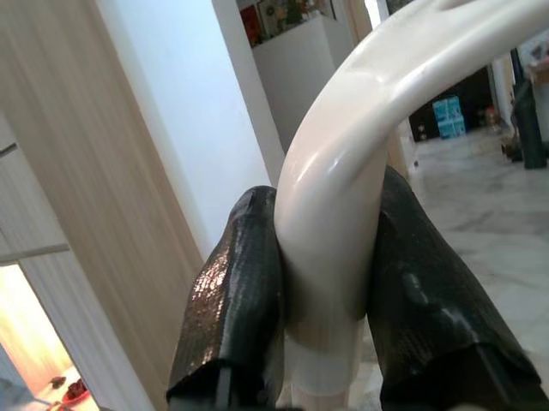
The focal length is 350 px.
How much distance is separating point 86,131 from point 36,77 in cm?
17.3

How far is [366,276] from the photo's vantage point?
68 mm

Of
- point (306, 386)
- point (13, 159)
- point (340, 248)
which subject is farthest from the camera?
point (13, 159)

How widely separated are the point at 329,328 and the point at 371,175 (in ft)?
0.12

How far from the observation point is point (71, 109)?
96.5 cm

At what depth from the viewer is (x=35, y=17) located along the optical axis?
2.985 feet

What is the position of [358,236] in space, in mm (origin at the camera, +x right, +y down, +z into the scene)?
(15, 7, 62)

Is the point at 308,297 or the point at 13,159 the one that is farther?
the point at 13,159

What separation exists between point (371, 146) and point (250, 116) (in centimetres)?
103.6

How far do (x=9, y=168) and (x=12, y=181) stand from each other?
0.121ft

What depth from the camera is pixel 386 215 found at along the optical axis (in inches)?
2.71

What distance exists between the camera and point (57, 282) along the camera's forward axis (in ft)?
3.38

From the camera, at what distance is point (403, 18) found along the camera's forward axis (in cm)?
6.2

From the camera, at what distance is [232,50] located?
100.6 centimetres

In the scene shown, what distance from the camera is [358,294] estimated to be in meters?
0.07

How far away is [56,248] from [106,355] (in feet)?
1.25

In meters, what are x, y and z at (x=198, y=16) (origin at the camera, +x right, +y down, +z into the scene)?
(-0.220, -0.508, 0.964)

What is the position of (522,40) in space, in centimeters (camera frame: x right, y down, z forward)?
(4.4, -2.8, 6.2)

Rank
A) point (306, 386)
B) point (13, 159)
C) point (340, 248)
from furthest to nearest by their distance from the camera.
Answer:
point (13, 159), point (306, 386), point (340, 248)

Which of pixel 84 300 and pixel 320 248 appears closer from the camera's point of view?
pixel 320 248

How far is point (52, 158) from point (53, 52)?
11.38 inches

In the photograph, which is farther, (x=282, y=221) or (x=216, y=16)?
(x=216, y=16)

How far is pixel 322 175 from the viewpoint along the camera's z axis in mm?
58
